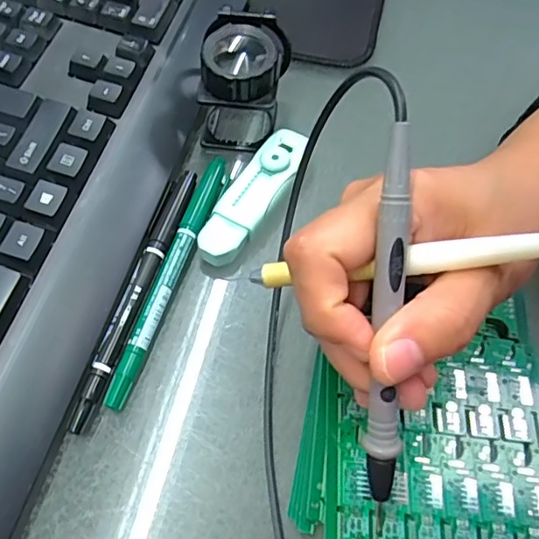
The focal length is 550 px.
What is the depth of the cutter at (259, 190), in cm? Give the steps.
Opposite edges: (299, 133), (205, 262)
Actual span across the view ≈ 8.2 cm
Span in the image = sqrt((299 - 205)^2 + (262 - 133)^2) = 160 px
Distance = focal length * actual span / span in the image = 550 * 8.2 / 160 = 28.2 cm
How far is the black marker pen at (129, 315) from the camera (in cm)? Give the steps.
Opposite edges: (191, 170), (72, 433)
Actual span across the view ≈ 13.8 cm
Span in the image = sqrt((191 - 72)^2 + (433 - 170)^2) = 289 px
Distance = focal length * actual span / span in the image = 550 * 13.8 / 289 = 26.3 cm
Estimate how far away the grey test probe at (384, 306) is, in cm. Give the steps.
Opposite edges: (395, 123), (379, 503)
Actual span across the view ≈ 12.7 cm
Span in the image = sqrt((395 - 379)^2 + (503 - 123)^2) = 380 px
Distance = focal length * actual span / span in the image = 550 * 12.7 / 380 = 18.4 cm
